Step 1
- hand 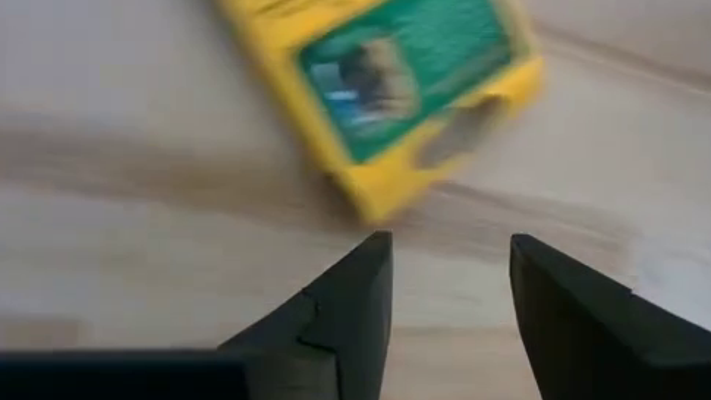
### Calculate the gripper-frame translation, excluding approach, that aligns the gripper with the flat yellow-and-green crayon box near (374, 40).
Left 1.9 cm; up 4.4 cm.

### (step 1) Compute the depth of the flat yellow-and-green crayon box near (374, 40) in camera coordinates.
12.3 cm.

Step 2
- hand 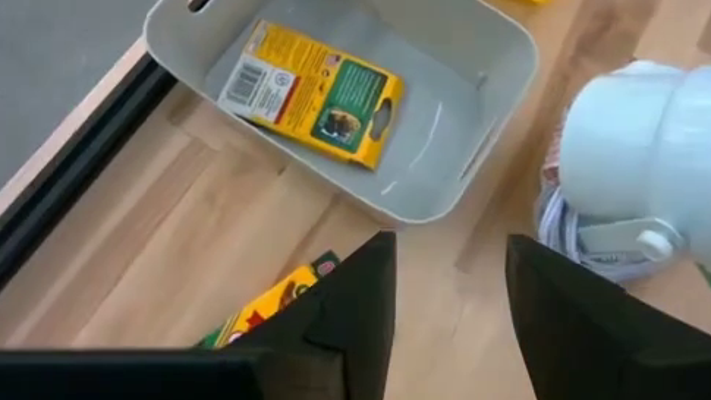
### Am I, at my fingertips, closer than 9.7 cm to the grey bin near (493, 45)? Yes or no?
No.

